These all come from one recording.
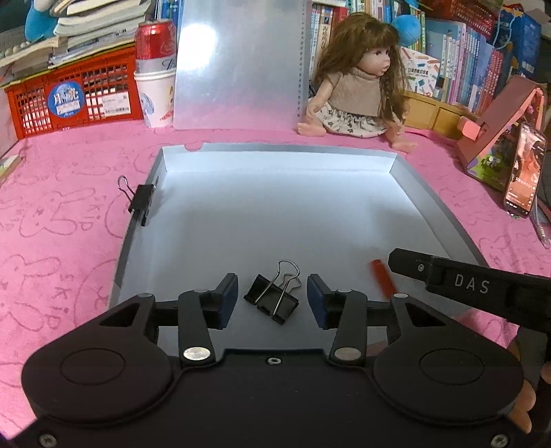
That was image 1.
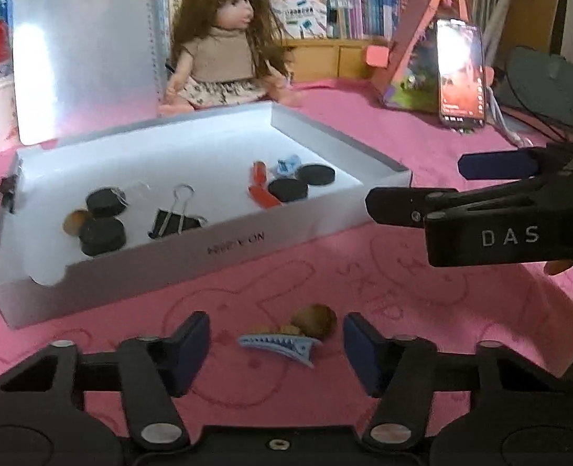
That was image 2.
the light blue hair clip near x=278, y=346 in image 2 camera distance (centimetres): 17.8
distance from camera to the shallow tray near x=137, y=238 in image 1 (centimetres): 18.4
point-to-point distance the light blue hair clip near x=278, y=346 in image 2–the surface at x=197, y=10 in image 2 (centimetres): 48.4
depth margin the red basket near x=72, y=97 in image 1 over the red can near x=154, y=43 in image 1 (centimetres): 6.7
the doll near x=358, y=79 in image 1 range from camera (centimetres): 37.4
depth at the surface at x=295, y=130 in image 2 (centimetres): 42.2
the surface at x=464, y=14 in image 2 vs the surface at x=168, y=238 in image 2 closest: surface at x=168, y=238 in image 2
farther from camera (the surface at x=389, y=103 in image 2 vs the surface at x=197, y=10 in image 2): surface at x=389, y=103 in image 2
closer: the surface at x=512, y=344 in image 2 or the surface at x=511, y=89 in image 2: surface at x=512, y=344 in image 2
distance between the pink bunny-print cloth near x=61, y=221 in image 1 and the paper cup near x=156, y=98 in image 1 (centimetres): 24.1
